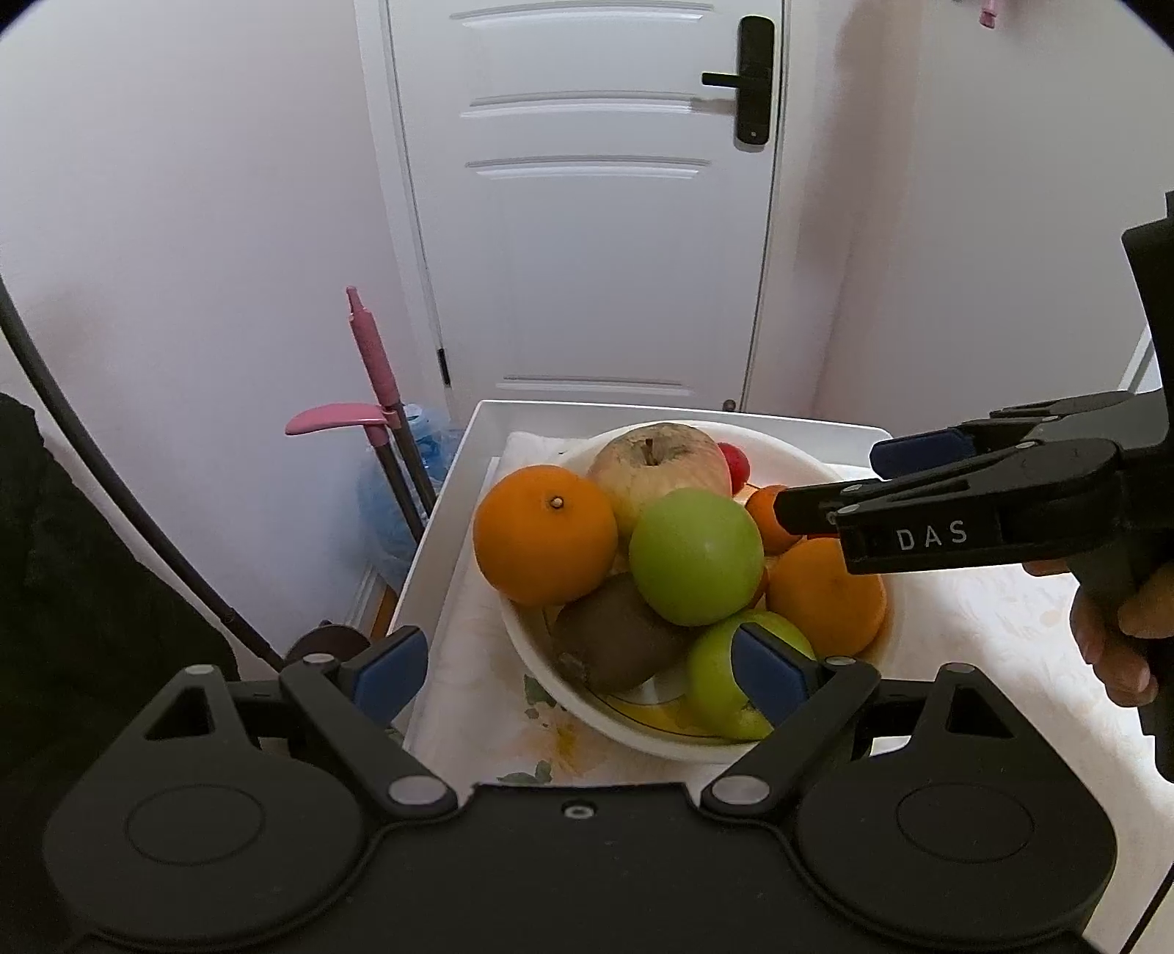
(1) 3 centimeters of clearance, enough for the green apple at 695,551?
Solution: no
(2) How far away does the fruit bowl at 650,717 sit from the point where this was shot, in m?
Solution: ~0.226 meters
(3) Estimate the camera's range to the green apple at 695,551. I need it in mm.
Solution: ~195 millimeters
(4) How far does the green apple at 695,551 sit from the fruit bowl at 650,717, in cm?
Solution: ~8.2 centimeters
